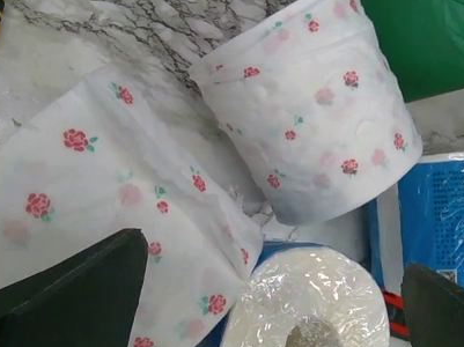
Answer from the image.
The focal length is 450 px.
With a forward move of 1.6 centimetres, do the fingertips end up beyond where they'd be level with the dotted roll?
1) No 2) Yes
1

Which horizontal way, in image terms, does the dotted roll need to be moved to align with the gripper?
1) right 2) left
1

